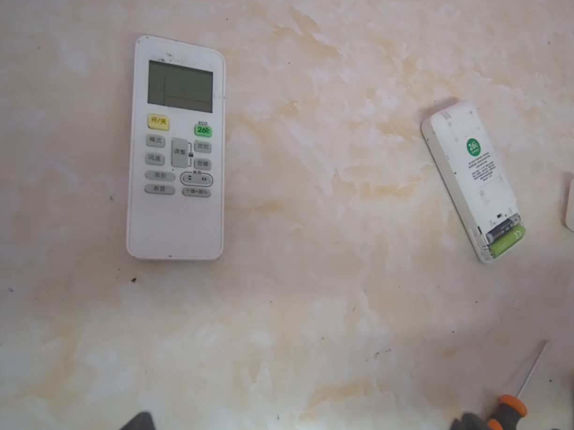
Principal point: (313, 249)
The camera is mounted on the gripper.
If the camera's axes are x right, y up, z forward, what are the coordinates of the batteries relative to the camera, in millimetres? 178, 11, 272
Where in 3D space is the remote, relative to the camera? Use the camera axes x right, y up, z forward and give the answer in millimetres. 144, 60, 264
